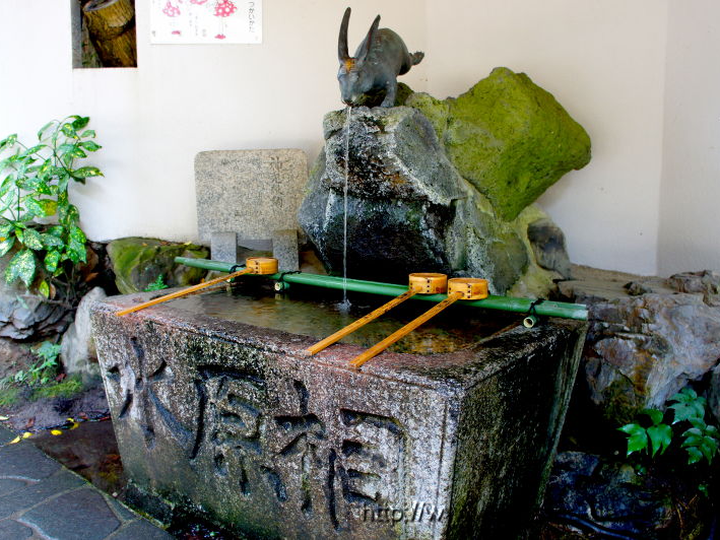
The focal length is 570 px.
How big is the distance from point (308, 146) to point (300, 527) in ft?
10.4

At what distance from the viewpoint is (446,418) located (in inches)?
72.3

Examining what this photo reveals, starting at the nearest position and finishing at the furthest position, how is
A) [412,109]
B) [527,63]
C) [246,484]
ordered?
[246,484], [412,109], [527,63]

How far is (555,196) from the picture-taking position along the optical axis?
4.82 meters

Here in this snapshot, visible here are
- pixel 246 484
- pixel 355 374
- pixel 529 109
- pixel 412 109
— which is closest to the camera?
pixel 355 374

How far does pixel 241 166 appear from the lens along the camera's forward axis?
4.47 m

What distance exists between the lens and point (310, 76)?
4.69 m

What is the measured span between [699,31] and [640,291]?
178cm

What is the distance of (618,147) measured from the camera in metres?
4.42

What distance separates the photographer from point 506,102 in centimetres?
373

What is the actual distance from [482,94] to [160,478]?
3.01 m

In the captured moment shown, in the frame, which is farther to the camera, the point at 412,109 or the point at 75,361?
the point at 75,361

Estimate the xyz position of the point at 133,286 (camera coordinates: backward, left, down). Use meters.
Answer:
(-4.61, 1.83, 0.14)

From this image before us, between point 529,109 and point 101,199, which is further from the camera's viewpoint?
point 101,199

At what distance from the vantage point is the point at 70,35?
4656mm

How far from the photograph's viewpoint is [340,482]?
7.14 feet

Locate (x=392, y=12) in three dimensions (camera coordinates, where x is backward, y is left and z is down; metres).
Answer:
(-4.70, -0.26, -2.10)

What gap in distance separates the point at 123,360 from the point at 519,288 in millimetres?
2410

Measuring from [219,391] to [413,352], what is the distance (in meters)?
0.94

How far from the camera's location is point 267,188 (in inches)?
176

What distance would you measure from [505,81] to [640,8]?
1.29 meters

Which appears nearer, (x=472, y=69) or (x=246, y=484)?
(x=246, y=484)

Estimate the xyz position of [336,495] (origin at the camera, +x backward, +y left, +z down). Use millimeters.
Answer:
(-2200, 90, 865)
